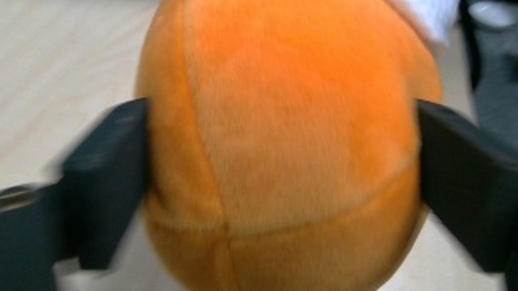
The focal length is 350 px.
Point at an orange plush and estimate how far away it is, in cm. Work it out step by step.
Position in the image: (288, 69)
Endpoints: (150, 121), (416, 121)
Apparent span = 416 - 150 = 266 px
Physical span ~ 6.4 cm
Depth = focal length * physical span / apparent span = 350 * 6.4 / 266 = 8.4 cm
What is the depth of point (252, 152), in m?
0.073
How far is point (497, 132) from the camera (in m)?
1.043
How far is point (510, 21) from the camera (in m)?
1.366
